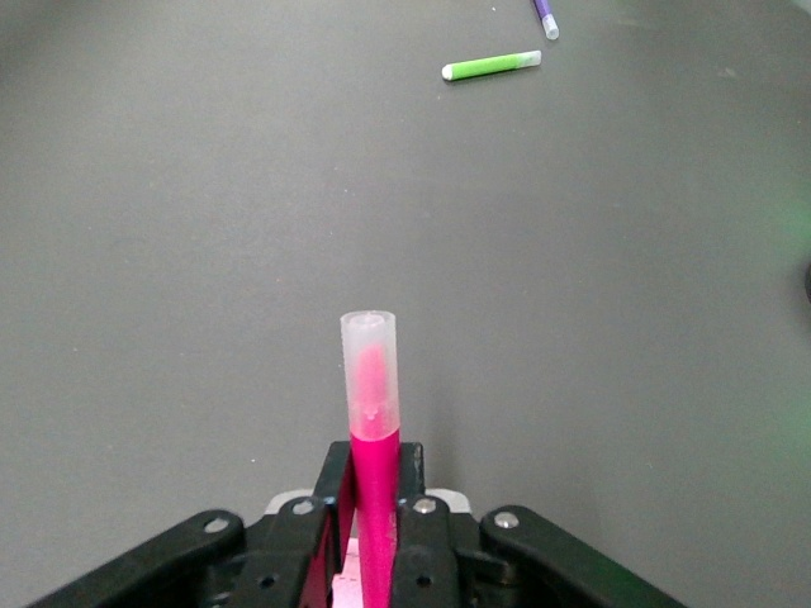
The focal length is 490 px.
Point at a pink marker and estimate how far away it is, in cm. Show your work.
Position in the image: (368, 329)
Endpoints: (354, 460), (398, 458)
Span in pixels = sqrt((398 - 354)**2 + (460 - 458)**2) = 44 px
Physical span ~ 1.4 cm
Distance from the camera = focal length * physical span / span in pixels = 490 * 1.4 / 44 = 15.6 cm
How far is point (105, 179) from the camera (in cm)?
39.6
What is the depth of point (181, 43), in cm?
51.2
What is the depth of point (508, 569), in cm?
10.5
